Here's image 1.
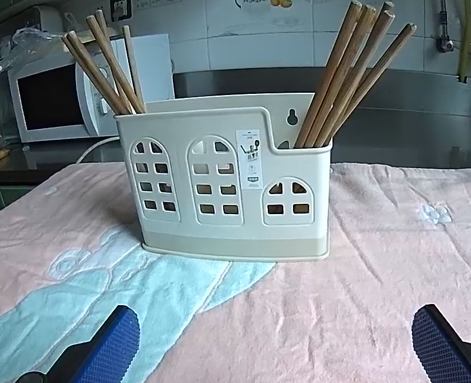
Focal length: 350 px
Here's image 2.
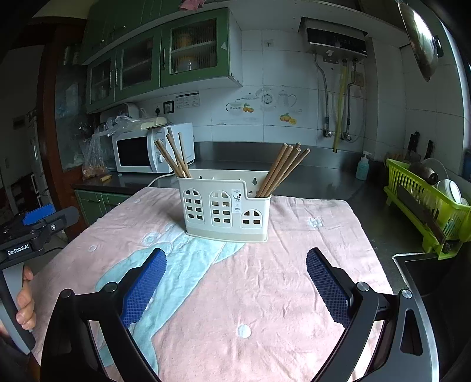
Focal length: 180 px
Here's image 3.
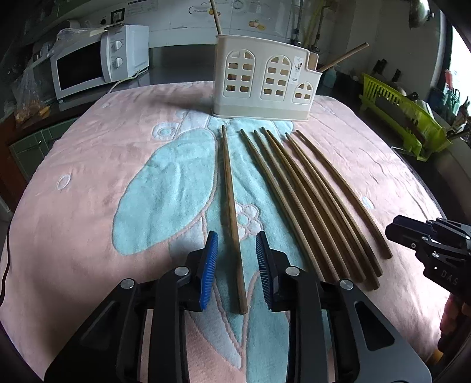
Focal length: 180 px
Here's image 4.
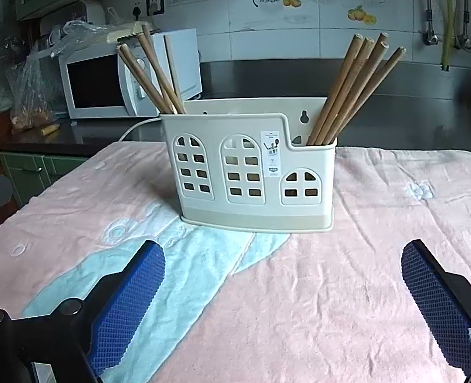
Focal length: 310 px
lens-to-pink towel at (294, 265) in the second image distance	32.4cm.
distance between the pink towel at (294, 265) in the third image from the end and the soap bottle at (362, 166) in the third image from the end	81.6cm.
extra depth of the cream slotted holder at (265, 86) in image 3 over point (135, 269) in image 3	14.6cm.
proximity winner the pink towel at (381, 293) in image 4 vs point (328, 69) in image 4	The pink towel at (381, 293) in image 4.
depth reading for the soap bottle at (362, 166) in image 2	80.3cm.
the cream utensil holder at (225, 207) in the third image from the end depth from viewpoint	36.4cm.
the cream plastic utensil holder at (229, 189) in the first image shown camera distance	30.6cm.
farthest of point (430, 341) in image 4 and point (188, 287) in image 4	Point (188, 287) in image 4.
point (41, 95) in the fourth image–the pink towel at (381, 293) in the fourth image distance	130.6cm.
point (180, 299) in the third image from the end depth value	25.8cm.
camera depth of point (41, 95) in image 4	102.9cm.
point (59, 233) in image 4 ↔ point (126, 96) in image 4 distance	57.5cm.
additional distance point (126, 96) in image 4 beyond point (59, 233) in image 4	45.6cm.
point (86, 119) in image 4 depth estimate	101.4cm.
